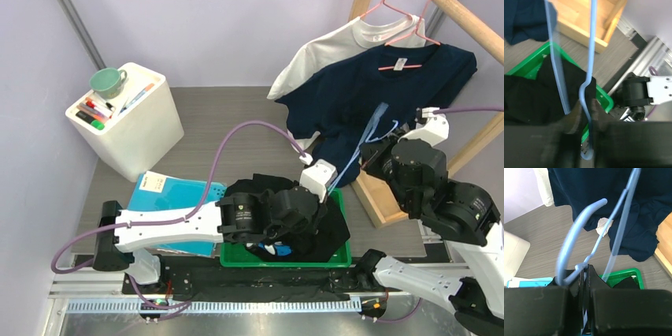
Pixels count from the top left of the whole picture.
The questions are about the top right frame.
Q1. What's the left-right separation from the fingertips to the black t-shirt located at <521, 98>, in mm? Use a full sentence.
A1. The arm's lateral step to align the jaws with the black t-shirt located at <521, 98> is 134 mm to the left.

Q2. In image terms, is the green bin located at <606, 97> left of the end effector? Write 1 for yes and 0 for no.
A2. 0

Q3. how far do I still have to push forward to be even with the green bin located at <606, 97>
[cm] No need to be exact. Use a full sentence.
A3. To be level with the green bin located at <606, 97>, the gripper must still advance 13 cm.

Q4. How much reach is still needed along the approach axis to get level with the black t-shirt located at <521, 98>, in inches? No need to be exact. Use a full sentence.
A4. Depth-wise, along the approach, the black t-shirt located at <521, 98> lies in front of the fingers by 3 in.

